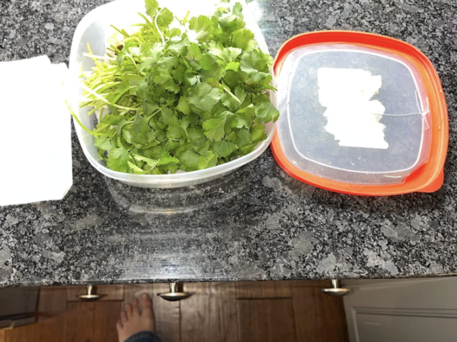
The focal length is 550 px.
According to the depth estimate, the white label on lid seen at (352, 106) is 56.8 cm from the camera.
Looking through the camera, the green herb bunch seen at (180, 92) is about 49.9 cm away.
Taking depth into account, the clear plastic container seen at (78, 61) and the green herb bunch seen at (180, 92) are 13.0 cm apart.
